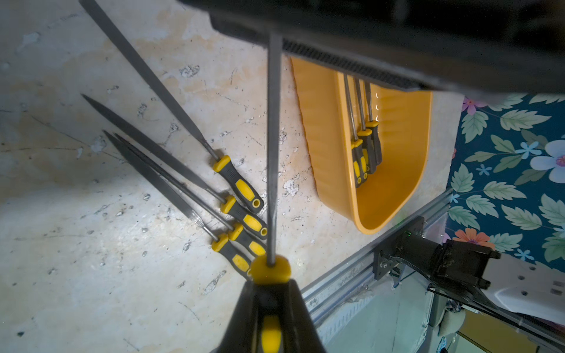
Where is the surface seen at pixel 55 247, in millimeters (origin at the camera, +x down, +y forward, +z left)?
(43, 127, 142)

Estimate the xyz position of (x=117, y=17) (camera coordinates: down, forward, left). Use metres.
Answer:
(-0.093, 0.122, 0.097)

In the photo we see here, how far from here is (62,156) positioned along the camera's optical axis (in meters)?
0.121

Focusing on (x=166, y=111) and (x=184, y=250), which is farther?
(x=184, y=250)

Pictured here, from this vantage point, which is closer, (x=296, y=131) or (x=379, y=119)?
(x=296, y=131)

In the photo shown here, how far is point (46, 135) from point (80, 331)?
0.437 feet

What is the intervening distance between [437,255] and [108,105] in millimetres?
501

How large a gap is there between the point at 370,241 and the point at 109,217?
384mm

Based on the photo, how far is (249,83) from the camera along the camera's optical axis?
177mm

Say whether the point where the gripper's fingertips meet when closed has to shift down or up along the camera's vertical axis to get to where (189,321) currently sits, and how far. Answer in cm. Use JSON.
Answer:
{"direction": "down", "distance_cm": 8.1}

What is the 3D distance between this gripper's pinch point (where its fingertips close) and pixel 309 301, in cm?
24.1

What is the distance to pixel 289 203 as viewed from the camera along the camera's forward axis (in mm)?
233

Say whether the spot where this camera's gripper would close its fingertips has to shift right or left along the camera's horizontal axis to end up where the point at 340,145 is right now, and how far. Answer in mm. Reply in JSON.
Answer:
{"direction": "right", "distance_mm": 58}

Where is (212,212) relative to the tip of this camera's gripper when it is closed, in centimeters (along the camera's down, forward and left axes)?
(-2.1, 8.1, 5.5)

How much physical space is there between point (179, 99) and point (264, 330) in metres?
0.150

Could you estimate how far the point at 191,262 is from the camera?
180 millimetres

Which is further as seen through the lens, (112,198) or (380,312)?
(380,312)

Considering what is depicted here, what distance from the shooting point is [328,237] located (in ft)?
0.952

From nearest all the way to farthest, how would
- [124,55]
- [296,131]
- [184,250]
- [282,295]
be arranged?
[282,295] < [124,55] < [184,250] < [296,131]

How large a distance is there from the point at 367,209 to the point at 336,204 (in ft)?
0.188

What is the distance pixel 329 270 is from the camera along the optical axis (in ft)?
1.015

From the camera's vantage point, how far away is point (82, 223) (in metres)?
0.132

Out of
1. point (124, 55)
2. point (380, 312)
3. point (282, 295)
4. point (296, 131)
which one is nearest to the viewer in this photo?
point (282, 295)

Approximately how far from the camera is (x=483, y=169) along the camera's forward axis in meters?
0.528

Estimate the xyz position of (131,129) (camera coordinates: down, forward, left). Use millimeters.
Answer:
(-31, 137, 99)

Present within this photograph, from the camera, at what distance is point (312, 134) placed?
8.18 inches

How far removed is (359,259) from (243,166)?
0.287 meters
